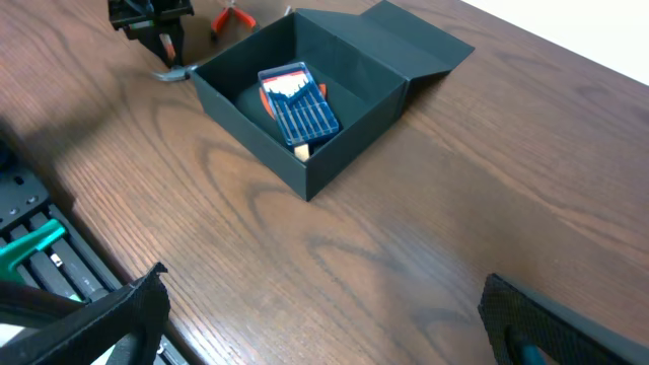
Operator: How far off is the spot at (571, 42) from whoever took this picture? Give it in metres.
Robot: 0.576
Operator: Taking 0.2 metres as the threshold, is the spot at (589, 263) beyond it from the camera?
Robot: yes
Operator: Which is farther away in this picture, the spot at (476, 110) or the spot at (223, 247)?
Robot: spot at (476, 110)
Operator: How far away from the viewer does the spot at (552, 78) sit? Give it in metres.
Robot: 0.537
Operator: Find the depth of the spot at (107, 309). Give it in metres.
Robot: 0.071
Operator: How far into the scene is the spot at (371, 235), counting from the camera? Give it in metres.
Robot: 0.381
